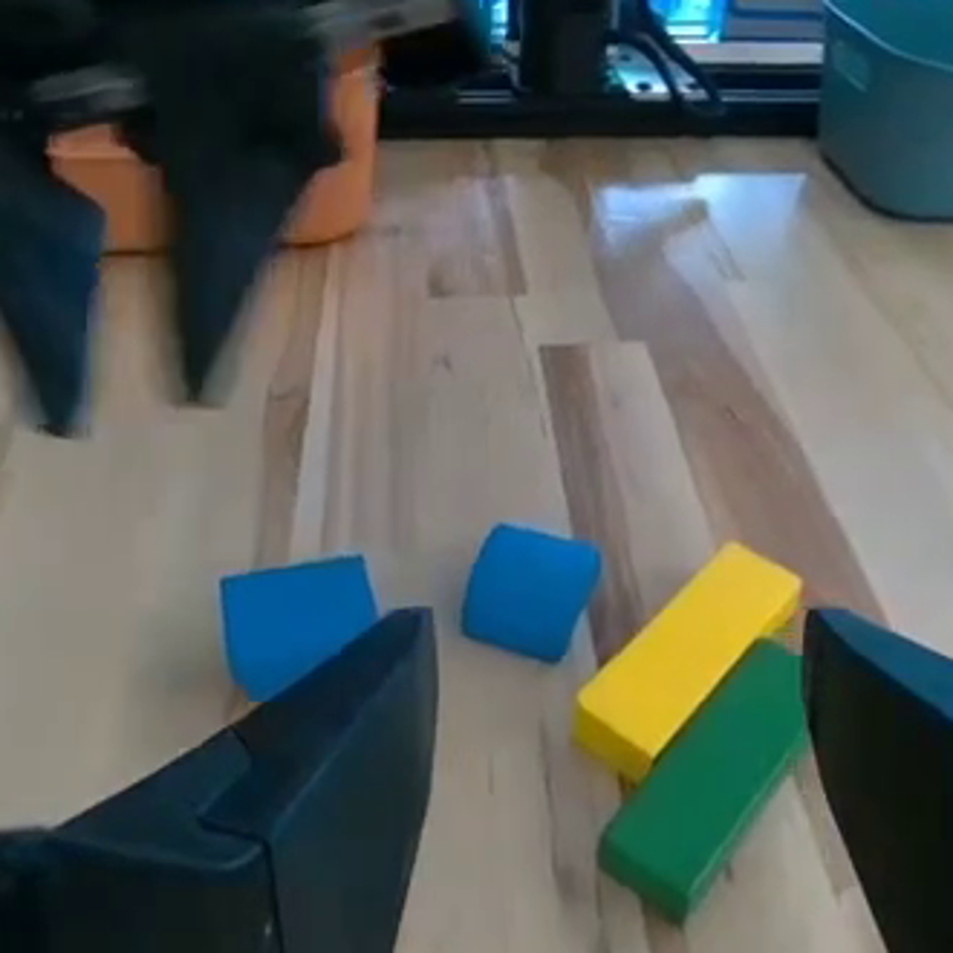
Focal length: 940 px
1. Hauling the blue cube located at (x=535, y=573) over to the green bar located at (x=682, y=818), which side of the blue cube located at (x=535, y=573) is the leading side, left or right?
right
2. If the gripper closed right now aiming at the yellow bar located at (x=734, y=602), on which side of the gripper, from the camera's view, would the yellow bar located at (x=734, y=602) be left behind, right or left?
right
3. Which side should I shove the green bar located at (x=682, y=818) from, left or right, so it slides out of the frame across the closer side edge?
left
4. If this photo is mirrored horizontally, which side of the blue cube located at (x=535, y=573) will the yellow bar located at (x=734, y=602) be on, right or left?
left
